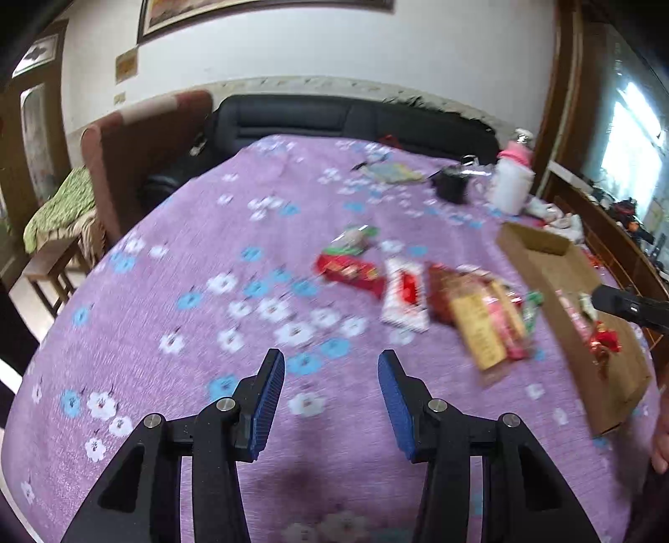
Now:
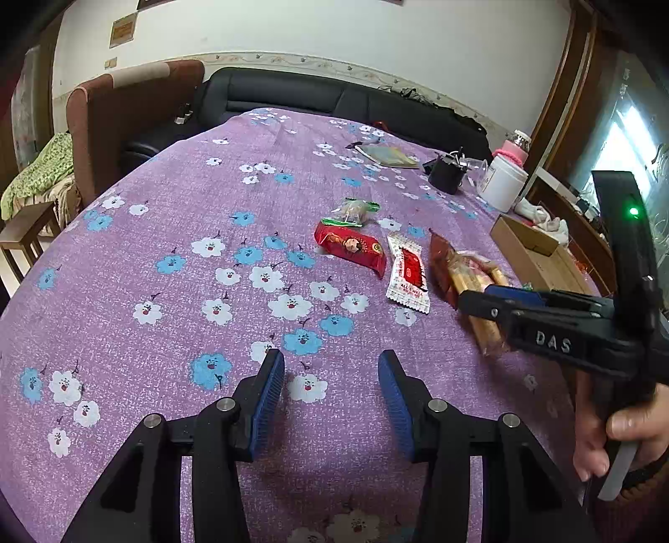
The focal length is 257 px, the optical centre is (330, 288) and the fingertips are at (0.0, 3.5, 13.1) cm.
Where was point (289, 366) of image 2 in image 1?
[291, 384]
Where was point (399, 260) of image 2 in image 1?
[397, 282]
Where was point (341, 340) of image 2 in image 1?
[339, 360]
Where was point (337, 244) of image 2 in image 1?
[336, 273]
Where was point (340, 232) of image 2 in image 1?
[340, 260]
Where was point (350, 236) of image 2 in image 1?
[349, 264]
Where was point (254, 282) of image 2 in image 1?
[263, 313]
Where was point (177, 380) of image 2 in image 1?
[197, 399]
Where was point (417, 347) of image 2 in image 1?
[412, 364]
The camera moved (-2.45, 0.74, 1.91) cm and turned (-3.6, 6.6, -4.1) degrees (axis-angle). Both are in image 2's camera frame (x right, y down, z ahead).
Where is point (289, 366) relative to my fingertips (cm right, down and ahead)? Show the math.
Same point in image 1: (291, 384)
Lens distortion: small
Corrected for the turn = (291, 384) rotated by (3.6, -6.6, 4.1) degrees = (255, 364)
Parallax in x = 255 - 289 = -34 px
Pixels from centre = 255 - 330 = -75 px
Depth = (focal length * move right - pixels from centre * move ahead) / parallax = (257 * (-2.45) - (-75) * 1.91) / (-34) = (-629.65 - (-143.25)) / (-34) = -486.4 / (-34) = 14.3 cm
Right of the camera ~ -2.4 cm
Down from the camera ~ 4.5 cm
From the fingertips = (right, down, depth) - fingertips = (-2.4, 4.5, 14.3) - (0.0, 3.5, 13.1) = (-2.4, 1.0, 1.2) cm
Between the fingers? maybe
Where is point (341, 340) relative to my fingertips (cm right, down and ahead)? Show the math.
Same point in image 1: (339, 360)
Lens distortion: small
Corrected for the turn = (339, 360) rotated by (3.6, -6.6, 4.1) degrees = (305, 342)
Parallax in x = 305 - 341 = -36 px
Pixels from centre = 305 - 330 = -25 px
Depth = (focal length * move right - pixels from centre * move ahead) / parallax = (257 * (-2.45) - (-25) * 1.91) / (-36) = (-629.65 - (-47.75)) / (-36) = -581.9 / (-36) = 16.2 cm
Right of the camera = (x - centre x) * depth / focal length = (341 - 330) * 16.2 / 257 = 0.7 cm
Down from the camera = (y - centre y) * depth / focal length = (340 - 288) * 16.2 / 257 = 3.3 cm
From the fingertips = (right, down, depth) - fingertips = (0.7, 3.3, 16.2) - (0.0, 3.5, 13.1) = (0.7, -0.2, 3.1) cm
Between the fingers? no
